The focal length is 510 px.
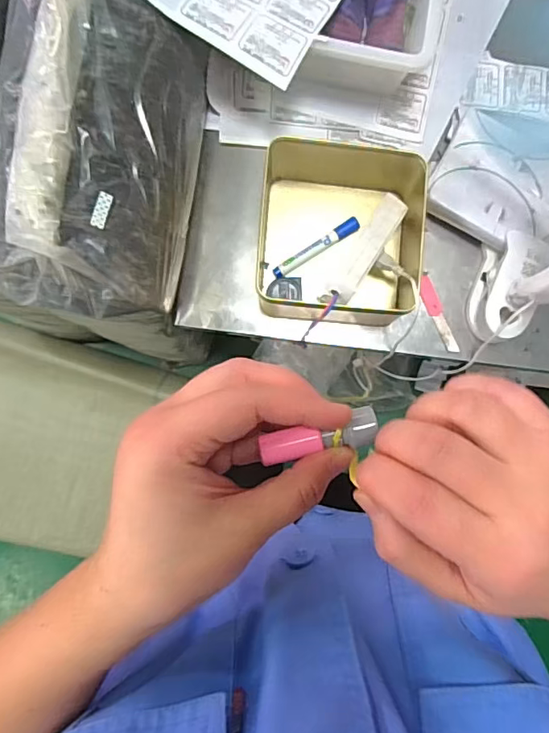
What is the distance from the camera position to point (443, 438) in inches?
7.24

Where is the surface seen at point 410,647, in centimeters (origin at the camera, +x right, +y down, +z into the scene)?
(7.2, 14.7, 25.5)

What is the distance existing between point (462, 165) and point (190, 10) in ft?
1.185

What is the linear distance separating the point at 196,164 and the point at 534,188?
0.444m

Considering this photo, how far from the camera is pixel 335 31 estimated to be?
2.116 ft

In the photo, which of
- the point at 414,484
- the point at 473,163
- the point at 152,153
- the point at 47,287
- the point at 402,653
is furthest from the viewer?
the point at 473,163

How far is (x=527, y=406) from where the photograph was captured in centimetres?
19.8

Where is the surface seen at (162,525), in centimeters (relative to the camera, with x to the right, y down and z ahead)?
(-4.3, 6.4, 21.0)

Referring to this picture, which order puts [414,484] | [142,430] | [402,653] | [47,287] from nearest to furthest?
[414,484], [142,430], [402,653], [47,287]

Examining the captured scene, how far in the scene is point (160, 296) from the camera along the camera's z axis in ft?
2.021

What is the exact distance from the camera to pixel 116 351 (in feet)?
4.447

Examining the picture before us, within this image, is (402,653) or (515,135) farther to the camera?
(515,135)

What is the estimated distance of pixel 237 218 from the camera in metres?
0.699

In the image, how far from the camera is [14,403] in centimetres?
132.4

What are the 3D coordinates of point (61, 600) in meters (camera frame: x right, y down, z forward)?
(-0.092, 0.105, 0.238)

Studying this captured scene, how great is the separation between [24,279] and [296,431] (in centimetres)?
40.2

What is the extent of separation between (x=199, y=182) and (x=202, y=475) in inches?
22.28

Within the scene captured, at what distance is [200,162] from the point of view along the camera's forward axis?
2.276 ft

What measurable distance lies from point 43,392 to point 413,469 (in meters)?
1.280

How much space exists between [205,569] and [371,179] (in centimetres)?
59.4

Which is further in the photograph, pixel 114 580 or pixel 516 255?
pixel 516 255

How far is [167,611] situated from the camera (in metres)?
0.217

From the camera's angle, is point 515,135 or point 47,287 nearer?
point 47,287
